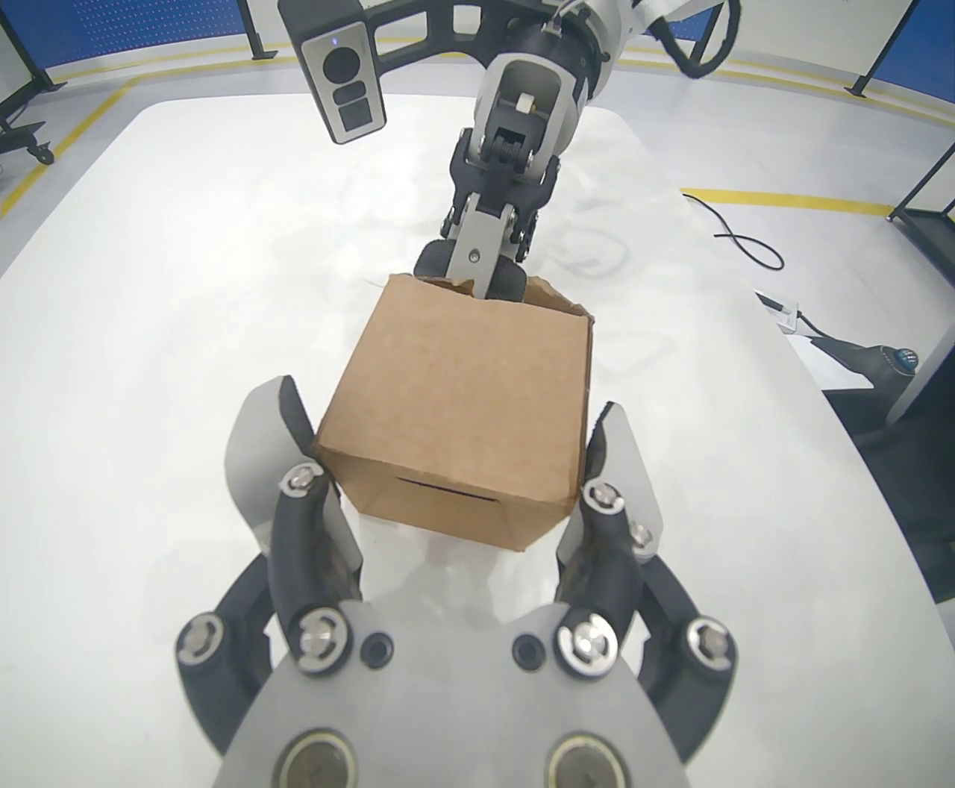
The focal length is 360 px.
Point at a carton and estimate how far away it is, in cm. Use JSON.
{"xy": [462, 404], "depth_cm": 10.8}
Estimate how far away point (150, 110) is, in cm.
39.0
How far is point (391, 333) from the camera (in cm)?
12.1
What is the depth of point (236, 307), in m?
0.237
